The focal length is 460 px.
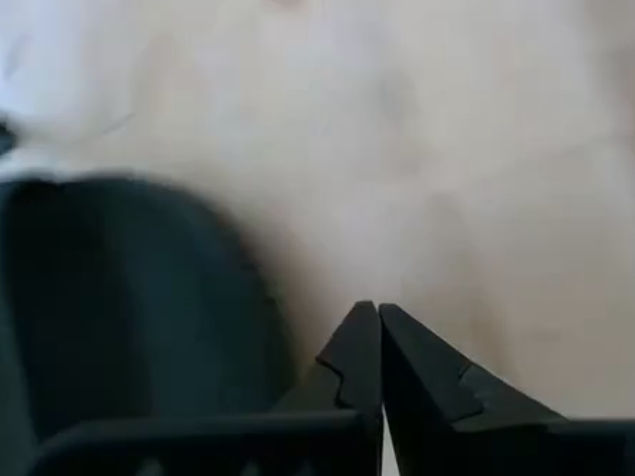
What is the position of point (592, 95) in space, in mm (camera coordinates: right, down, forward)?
(69, -36, 112)

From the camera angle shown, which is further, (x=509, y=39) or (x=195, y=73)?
(x=195, y=73)

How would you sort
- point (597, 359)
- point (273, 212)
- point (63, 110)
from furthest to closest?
point (63, 110)
point (273, 212)
point (597, 359)

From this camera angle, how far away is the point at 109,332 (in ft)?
0.419

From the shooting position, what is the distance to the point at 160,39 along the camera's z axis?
0.168 metres

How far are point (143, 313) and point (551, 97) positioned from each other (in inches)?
4.80

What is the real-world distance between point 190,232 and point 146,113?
0.214 feet

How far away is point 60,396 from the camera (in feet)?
0.388

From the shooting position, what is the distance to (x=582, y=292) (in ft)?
0.365

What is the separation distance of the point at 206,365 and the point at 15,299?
0.163 feet

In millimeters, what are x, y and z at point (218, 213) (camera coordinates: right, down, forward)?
(-30, -7, 143)

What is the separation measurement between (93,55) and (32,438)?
0.138 metres

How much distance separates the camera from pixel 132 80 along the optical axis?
0.173 m

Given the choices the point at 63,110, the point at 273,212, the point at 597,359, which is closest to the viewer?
the point at 597,359

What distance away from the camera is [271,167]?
0.484 ft

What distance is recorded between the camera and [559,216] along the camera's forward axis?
0.114 m

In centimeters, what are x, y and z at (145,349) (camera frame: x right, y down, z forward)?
(-4.7, 3.0, 12.7)

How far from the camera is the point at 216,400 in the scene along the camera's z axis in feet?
0.397

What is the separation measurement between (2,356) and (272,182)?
85mm

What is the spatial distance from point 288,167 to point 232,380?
65 millimetres

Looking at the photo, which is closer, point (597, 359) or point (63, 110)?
point (597, 359)

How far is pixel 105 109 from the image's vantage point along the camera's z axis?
0.178m
